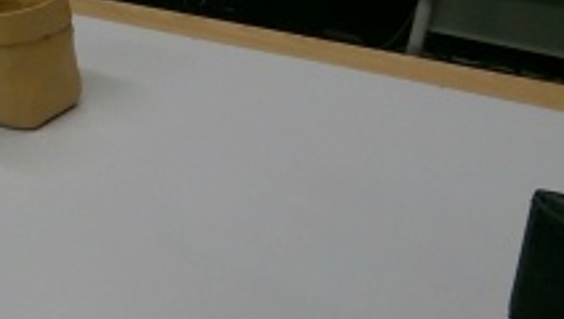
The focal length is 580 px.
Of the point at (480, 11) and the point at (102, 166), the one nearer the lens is the point at (102, 166).
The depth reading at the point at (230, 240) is 278 millimetres.
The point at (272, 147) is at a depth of 353 millimetres.
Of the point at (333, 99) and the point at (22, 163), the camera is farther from the point at (333, 99).
